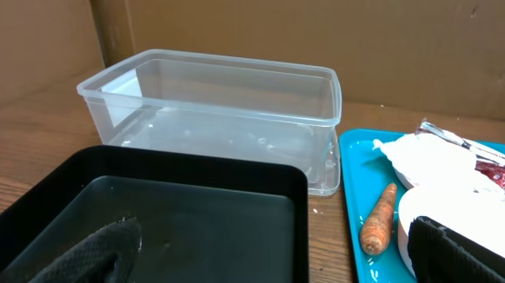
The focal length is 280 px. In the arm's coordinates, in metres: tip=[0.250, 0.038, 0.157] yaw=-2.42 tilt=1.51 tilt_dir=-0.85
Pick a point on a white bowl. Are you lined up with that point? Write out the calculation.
White bowl: pixel (475, 214)
Where the gripper would land, going straight down: below the picture
Gap right in the picture ~ 0.214 m
Gap up in the picture ~ 0.140 m
Picture right, in the arm's axes = (cos(yaw), sin(yaw)) = (cos(-2.42), sin(-2.42)) = (-0.751, -0.661)
Picture up, in the arm's axes = (-sin(yaw), cos(yaw)) = (0.661, -0.751)
Move = gap right * picture right + gap up * picture up = 0.214 * (-0.751, -0.661) + 0.140 * (0.661, -0.751) = (-0.068, -0.247) m
Goal = tip + move = (0.250, 0.038) + (-0.068, -0.247) = (0.182, -0.209) m
Distance to move = sqrt((-0.068)**2 + (-0.247)**2) = 0.256 m
Lined up (within 0.02 m)? 0.256 >= 0.02, so no
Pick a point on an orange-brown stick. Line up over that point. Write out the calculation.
Orange-brown stick: pixel (375, 233)
Where the gripper would land, going straight down: below the picture
Gap right in the picture ~ 0.107 m
Gap up in the picture ~ 0.118 m
Picture right, in the arm's axes = (cos(yaw), sin(yaw)) = (cos(-2.42), sin(-2.42)) = (-0.751, -0.661)
Picture up, in the arm's axes = (-sin(yaw), cos(yaw)) = (0.661, -0.751)
Move = gap right * picture right + gap up * picture up = 0.107 * (-0.751, -0.661) + 0.118 * (0.661, -0.751) = (-0.002, -0.159) m
Goal = tip + move = (0.250, 0.038) + (-0.002, -0.159) = (0.248, -0.121) m
Distance to move = sqrt((-0.002)**2 + (-0.159)**2) = 0.159 m
Lined up already (within 0.02 m)? 0.159 >= 0.02, so no
